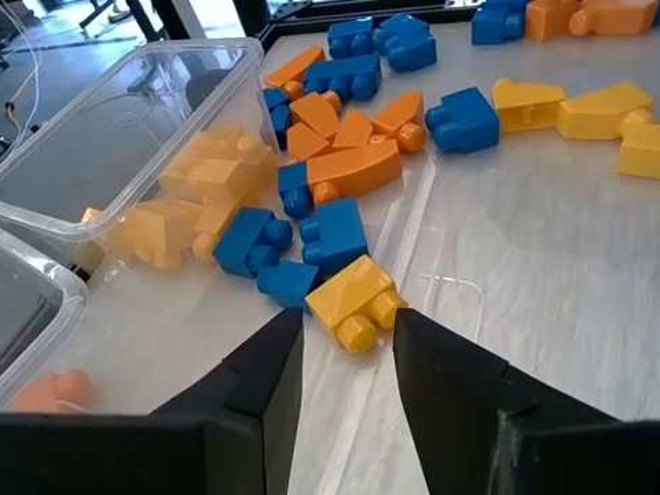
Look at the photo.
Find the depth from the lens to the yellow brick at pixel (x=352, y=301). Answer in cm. around 34.4 cm
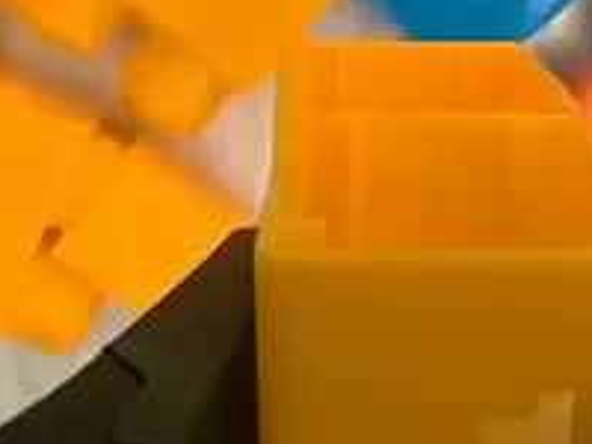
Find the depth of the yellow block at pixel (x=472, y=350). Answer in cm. around 7.0 cm
